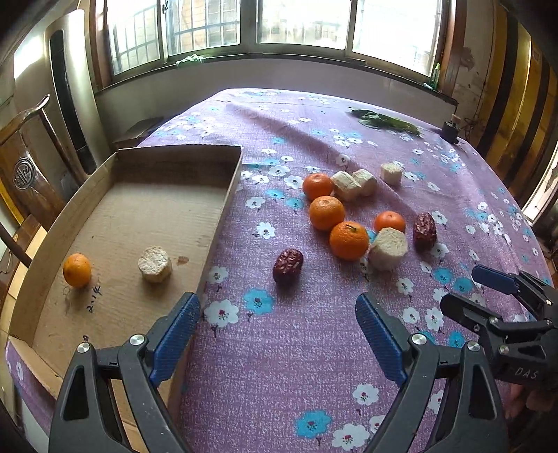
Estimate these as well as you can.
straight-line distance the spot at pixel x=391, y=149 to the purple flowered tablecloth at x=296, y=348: 384 mm
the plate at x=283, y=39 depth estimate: can't see any plate
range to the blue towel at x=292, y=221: no blue towel visible
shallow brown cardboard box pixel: x=132, y=223
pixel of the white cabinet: not in this picture
